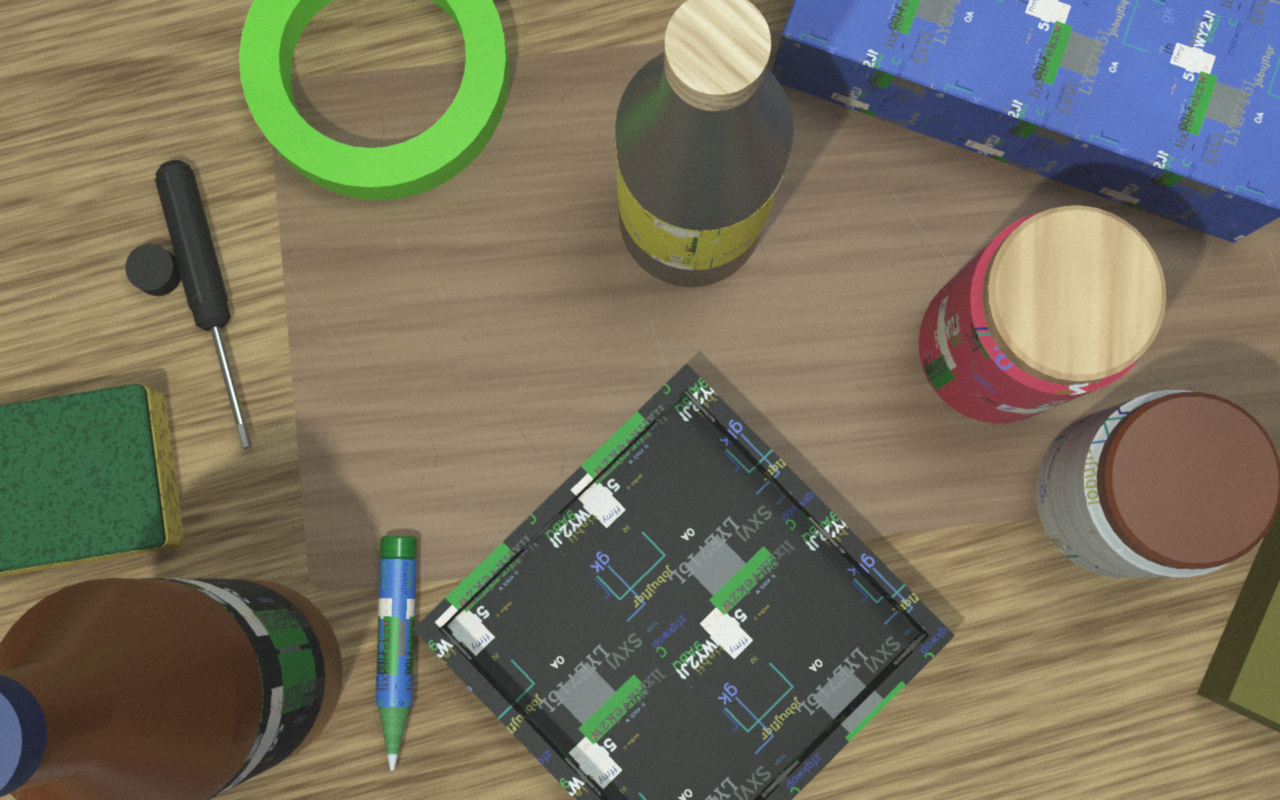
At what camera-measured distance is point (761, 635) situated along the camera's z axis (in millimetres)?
693

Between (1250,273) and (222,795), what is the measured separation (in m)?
0.471

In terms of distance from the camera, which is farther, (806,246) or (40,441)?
(806,246)

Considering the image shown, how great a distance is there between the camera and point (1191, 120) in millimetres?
657

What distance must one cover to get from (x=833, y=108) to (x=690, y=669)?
24.0 cm

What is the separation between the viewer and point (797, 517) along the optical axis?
69.8 cm

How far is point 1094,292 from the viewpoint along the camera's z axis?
1.885 feet

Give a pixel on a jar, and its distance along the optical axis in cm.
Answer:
(1160, 486), 60.2 cm

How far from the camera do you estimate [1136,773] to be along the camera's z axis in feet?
2.269

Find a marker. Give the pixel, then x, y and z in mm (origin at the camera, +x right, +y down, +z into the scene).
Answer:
(395,638), at (-97, 95, 681)

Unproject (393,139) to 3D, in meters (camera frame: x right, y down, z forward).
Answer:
(-0.103, -0.109, 0.717)

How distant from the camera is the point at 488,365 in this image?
70.7 cm

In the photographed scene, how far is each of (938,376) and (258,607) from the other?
0.907ft

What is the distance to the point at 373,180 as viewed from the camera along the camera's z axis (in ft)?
2.267

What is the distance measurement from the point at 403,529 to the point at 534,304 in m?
0.107

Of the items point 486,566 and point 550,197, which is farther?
point 550,197

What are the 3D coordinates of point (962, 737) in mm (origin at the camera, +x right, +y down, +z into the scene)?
(130, 136, 693)

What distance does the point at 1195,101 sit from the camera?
0.658 metres
